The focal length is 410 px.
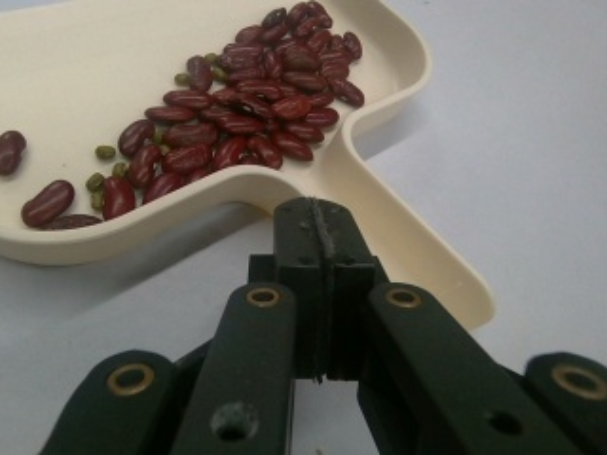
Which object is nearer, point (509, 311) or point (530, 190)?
point (509, 311)

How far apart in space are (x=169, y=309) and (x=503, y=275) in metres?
0.11

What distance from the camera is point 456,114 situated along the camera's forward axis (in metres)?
0.18

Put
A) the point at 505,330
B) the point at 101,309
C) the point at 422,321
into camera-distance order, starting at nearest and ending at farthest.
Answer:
the point at 422,321 < the point at 101,309 < the point at 505,330

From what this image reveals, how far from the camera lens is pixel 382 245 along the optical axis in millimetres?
129

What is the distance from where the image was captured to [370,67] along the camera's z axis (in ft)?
0.60

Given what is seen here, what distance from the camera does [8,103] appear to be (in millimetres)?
117

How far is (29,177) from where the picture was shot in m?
0.11

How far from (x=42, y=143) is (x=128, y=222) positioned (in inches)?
1.90

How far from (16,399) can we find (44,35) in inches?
4.68

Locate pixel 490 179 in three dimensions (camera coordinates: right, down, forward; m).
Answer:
(0.073, -0.019, 0.170)

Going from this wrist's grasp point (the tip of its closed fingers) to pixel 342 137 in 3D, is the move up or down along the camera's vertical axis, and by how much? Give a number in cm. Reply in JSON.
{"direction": "up", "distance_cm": 3.7}

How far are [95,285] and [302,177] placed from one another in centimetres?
7.3

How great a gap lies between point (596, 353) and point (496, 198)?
0.06 metres

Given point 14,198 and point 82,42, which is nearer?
point 14,198

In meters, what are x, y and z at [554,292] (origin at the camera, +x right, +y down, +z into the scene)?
(0.086, 0.023, 0.150)

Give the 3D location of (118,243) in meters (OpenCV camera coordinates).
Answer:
(-0.046, 0.004, 0.100)

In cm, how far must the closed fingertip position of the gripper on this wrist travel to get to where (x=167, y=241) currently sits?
3.7

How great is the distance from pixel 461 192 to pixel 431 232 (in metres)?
0.05

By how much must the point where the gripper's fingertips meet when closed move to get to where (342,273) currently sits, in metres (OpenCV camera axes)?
(0.008, 0.001, -0.039)

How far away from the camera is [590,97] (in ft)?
0.75

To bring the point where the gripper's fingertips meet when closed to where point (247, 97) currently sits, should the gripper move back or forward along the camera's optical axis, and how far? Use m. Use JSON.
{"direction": "forward", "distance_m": 0.022}

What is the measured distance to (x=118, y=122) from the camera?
0.13m

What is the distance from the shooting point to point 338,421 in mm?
104

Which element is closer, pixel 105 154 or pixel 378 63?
pixel 105 154

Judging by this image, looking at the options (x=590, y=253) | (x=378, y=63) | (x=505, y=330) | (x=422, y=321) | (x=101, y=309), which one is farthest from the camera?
(x=378, y=63)

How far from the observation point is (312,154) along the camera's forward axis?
142 millimetres
